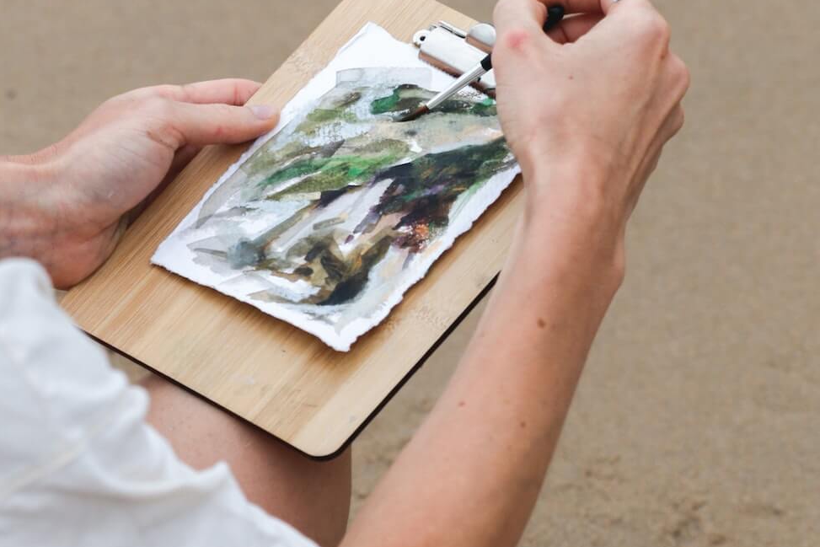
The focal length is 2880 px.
Ranking the bamboo clipboard at (262,342) and the surface at (786,308) by distance from the camera, which comes out farther?
surface at (786,308)

Estimate the true distance between the deckle-edged watercolor paper at (345,192) and the bamboo clipboard at (262,342). Give it in metres.
0.12

Measured from the camera, is the surface at (290,350) farther than the surface at (625,472)? True or false?
false

Does the gap between the lens and the paintbrush at (477,67) exceed 0.9 m? True or false?
true

